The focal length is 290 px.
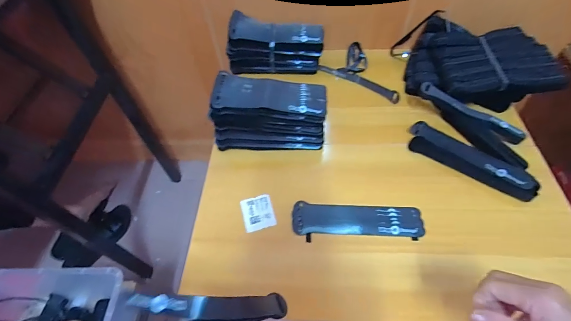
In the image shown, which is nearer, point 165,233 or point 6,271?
point 6,271

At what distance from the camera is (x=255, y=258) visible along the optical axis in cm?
44.6

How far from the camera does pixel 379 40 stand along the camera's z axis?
703 mm

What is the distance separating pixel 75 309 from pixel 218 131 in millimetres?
459

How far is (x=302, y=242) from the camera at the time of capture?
1.477 feet

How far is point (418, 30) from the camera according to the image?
68.7 centimetres

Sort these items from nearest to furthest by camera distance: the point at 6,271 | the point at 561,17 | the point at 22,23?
the point at 22,23 < the point at 6,271 < the point at 561,17

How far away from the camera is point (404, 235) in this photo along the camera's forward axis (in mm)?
442

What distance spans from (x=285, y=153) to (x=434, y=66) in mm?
356

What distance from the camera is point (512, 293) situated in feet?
0.873

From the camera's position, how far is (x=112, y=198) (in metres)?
1.094

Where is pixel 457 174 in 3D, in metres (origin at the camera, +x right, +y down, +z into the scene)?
(0.303, 0.024, 0.516)

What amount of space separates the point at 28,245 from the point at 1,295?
0.985 m

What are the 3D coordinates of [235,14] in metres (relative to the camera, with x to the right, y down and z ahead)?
(-0.109, -0.321, 0.637)

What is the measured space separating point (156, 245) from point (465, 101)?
1.018 m

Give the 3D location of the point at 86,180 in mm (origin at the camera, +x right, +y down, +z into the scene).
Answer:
(-685, 68, 991)

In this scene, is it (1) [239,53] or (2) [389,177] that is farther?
(1) [239,53]

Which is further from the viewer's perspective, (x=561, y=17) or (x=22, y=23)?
(x=561, y=17)

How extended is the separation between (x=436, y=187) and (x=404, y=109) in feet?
0.566

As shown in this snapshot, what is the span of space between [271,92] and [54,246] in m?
0.963

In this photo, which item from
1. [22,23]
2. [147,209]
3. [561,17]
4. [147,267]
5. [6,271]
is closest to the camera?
[22,23]

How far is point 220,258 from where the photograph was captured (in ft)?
1.444

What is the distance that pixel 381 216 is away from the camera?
465 millimetres
